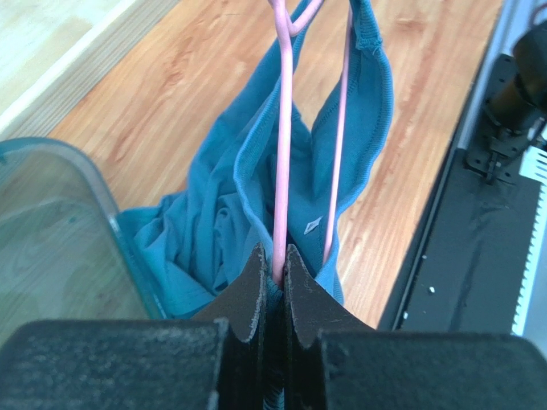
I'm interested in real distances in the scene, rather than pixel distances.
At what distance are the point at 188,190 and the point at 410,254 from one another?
0.868 ft

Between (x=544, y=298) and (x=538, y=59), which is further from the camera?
(x=544, y=298)

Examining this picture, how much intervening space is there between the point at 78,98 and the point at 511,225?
560 millimetres

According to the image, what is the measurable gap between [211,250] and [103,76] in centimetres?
28.6

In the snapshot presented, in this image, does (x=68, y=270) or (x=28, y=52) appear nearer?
(x=68, y=270)

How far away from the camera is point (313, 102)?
490 millimetres

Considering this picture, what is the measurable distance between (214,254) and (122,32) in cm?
31.3

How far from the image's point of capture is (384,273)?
422 mm

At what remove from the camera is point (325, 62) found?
20.21 inches

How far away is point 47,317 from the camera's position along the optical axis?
0.384m

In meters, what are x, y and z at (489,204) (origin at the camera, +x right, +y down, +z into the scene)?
(0.269, -0.001, 0.454)

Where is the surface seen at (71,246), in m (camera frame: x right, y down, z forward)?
(-0.223, 0.046, 0.410)

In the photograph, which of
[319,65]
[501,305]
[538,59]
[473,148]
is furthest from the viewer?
[319,65]

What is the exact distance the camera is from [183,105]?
477mm

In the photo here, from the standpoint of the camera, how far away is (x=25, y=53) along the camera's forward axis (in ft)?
1.583

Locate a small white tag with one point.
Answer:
(311, 225)

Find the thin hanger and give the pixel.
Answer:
(282, 171)

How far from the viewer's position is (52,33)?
49.5 centimetres

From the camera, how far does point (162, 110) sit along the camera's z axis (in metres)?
0.474
